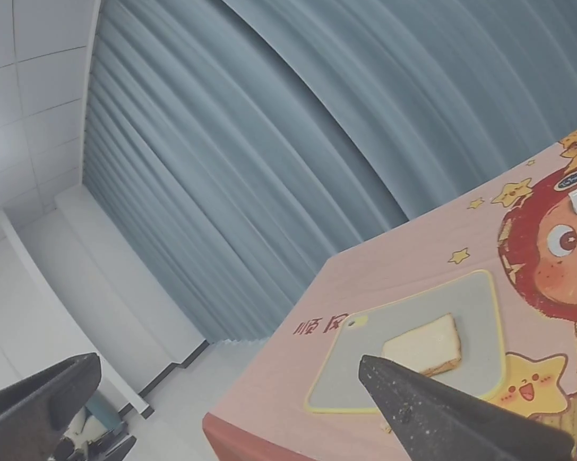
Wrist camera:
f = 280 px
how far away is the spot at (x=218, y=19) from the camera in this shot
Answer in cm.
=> 106.0 cm
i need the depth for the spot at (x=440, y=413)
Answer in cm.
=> 6.3 cm
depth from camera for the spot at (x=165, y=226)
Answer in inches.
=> 93.3 in
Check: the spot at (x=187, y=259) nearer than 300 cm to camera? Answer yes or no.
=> yes
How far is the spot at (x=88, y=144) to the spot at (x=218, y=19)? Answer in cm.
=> 232.1 cm
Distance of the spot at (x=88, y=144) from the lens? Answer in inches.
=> 95.8 in
